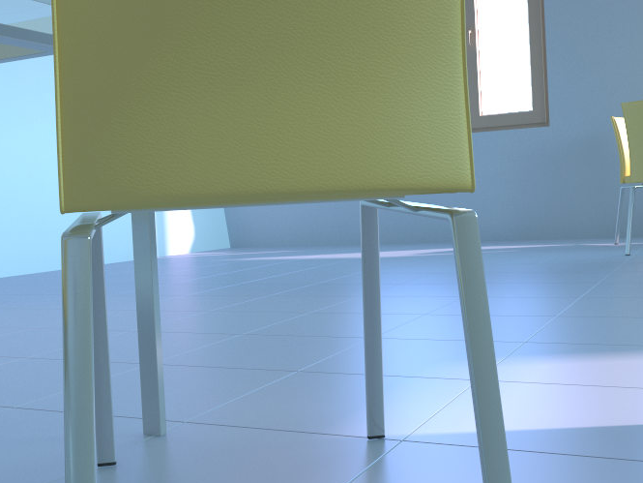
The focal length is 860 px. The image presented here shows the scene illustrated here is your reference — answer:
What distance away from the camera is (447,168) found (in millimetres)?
755

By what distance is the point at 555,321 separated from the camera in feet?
7.00

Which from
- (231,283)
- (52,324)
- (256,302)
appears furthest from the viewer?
(231,283)

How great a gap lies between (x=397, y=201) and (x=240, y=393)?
2.41 ft

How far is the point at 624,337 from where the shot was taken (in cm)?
187

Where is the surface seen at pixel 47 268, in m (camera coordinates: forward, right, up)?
(4.85, -1.56, -0.15)

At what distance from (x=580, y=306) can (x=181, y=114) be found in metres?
1.90

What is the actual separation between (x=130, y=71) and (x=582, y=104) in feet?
16.4

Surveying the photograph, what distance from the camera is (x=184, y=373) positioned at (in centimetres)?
170

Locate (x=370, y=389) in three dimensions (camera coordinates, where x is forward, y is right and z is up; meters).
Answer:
(1.17, 0.07, -0.20)

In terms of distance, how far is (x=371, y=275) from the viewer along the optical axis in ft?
3.77

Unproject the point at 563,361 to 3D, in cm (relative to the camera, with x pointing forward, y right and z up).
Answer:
(165, 46, -23)

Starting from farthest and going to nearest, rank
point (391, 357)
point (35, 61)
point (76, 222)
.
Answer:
point (35, 61) → point (391, 357) → point (76, 222)

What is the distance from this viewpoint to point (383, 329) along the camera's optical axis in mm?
2139

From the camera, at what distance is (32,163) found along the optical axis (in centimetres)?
476

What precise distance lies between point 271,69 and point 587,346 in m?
1.29

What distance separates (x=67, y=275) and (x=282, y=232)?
18.3 feet

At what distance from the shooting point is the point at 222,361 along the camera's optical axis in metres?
1.81

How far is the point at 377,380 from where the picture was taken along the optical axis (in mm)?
1169

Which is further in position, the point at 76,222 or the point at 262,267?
the point at 262,267

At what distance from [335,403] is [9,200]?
367cm

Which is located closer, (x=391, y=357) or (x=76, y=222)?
(x=76, y=222)

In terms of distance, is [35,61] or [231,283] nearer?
[231,283]
